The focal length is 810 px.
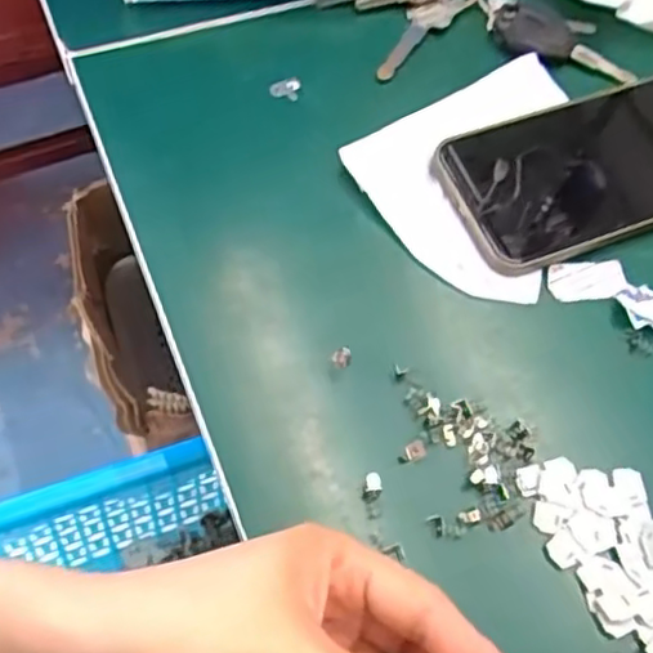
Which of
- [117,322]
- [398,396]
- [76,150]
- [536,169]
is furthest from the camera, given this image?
[76,150]

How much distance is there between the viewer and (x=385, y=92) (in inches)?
16.87

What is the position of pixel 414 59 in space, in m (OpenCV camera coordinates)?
(0.046, -0.141, 0.439)

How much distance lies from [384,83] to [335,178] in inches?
2.65

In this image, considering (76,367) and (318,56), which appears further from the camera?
(76,367)

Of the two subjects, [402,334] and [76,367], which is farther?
[76,367]

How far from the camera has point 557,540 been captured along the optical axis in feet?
1.080

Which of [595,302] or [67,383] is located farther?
[67,383]

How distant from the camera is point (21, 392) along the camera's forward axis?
110.5 centimetres

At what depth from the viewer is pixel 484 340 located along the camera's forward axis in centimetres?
36.9

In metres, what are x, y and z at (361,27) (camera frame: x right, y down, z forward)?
(0.019, -0.164, 0.456)

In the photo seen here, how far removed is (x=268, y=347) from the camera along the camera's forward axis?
36.0 centimetres

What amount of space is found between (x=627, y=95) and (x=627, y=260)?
0.092 m

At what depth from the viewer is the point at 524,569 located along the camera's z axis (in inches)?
12.80

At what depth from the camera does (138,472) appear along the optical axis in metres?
0.399

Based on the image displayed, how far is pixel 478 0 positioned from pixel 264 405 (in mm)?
266

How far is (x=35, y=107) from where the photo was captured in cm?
120.3

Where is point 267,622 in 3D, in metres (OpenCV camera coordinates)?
(-0.017, 0.087, 0.234)

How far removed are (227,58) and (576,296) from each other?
0.720 feet

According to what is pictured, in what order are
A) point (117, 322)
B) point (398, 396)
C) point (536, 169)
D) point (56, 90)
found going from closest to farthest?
point (398, 396) → point (536, 169) → point (117, 322) → point (56, 90)

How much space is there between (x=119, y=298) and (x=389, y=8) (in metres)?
0.565

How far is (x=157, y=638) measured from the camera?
0.232 meters

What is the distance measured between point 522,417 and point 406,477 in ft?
0.193
